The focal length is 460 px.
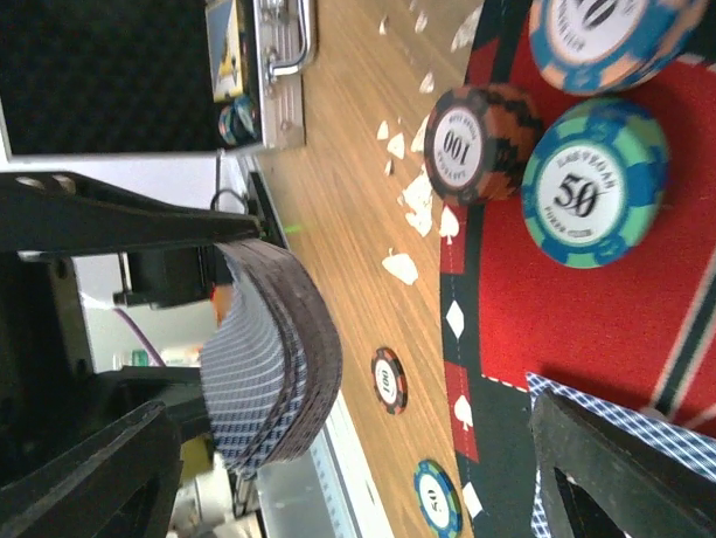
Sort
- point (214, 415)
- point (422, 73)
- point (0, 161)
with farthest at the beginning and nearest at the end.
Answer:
1. point (0, 161)
2. point (422, 73)
3. point (214, 415)

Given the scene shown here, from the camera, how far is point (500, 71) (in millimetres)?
159

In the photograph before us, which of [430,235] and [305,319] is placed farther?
[430,235]

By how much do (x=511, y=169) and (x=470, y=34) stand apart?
6.6 cm

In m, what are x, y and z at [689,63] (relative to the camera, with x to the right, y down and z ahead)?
(0.077, -0.048, 0.105)

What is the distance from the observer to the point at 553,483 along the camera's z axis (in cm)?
8.5

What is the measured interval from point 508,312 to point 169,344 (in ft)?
2.620

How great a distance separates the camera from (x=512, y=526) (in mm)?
185

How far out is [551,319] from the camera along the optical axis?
152mm

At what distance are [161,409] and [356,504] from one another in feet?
1.035

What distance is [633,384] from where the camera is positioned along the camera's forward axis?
0.128m

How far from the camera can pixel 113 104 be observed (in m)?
0.463

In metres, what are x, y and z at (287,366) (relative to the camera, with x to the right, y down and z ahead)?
(-0.017, 0.024, 0.113)

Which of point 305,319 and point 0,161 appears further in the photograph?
point 0,161

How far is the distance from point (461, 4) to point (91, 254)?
16.0 centimetres

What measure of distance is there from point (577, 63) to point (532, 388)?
4.09 inches

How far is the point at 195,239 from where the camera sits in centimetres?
13.5

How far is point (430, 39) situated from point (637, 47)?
0.115m

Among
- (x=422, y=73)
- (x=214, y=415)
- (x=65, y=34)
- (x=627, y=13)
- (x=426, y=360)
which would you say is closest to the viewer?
(x=627, y=13)

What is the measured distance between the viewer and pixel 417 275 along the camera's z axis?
232 mm

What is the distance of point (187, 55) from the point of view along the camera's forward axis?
0.493m

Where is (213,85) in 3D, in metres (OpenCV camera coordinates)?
(-0.155, -0.196, 0.485)

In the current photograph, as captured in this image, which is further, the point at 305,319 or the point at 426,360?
the point at 426,360
